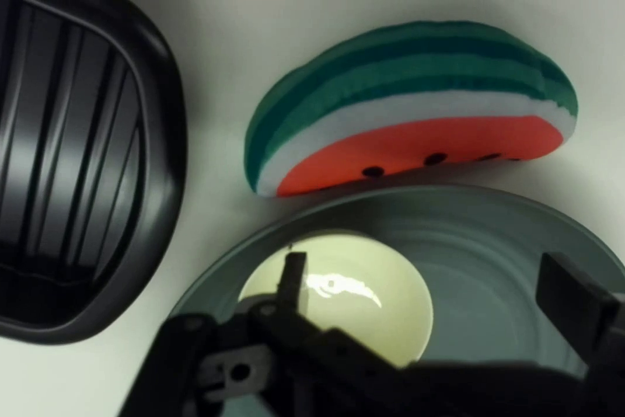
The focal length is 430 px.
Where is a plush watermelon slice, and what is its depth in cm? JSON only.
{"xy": [431, 92], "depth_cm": 13.6}
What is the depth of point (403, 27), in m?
0.15
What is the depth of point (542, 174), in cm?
19.9
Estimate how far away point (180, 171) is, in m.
0.17
